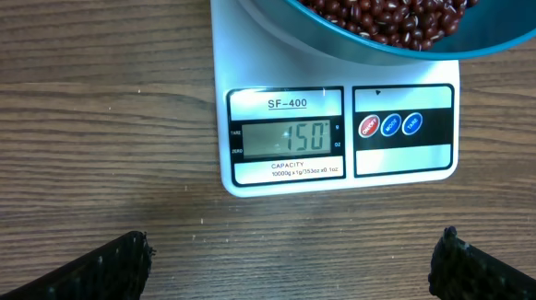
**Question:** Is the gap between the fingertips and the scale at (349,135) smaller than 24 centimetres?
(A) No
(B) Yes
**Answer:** B

